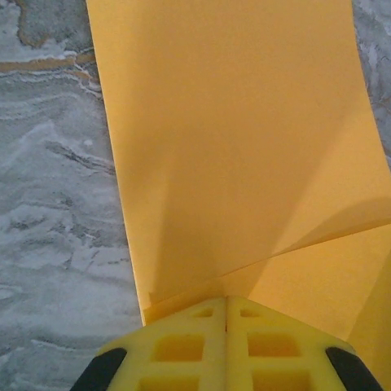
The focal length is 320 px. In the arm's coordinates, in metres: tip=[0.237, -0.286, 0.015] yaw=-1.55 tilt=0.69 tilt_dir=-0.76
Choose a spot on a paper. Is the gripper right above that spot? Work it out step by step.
Paper: pixel (240, 146)
Where the gripper would land: (223, 315)
Error right in the picture: about 0.005 m
Error up in the picture: about 0.049 m
Picture right, in the arm's axes = (cos(yaw), sin(yaw)) = (cos(-1.55), sin(-1.55)) = (0.021, -1.000)
Picture up, in the arm's axes = (-sin(yaw), cos(yaw)) = (1.000, 0.021)
Move = error right * picture right + error up * picture up = 0.005 * (0.021, -1.000) + 0.049 * (1.000, 0.021) = (0.049, -0.004) m
Goal = tip + move = (0.237, -0.286) + (0.049, -0.004) = (0.286, -0.290) m
Distance to move = sqrt(0.049^2 + (-0.004)^2) = 0.049 m
Lined up (within 0.02 m)? 0.049 >= 0.02, so no
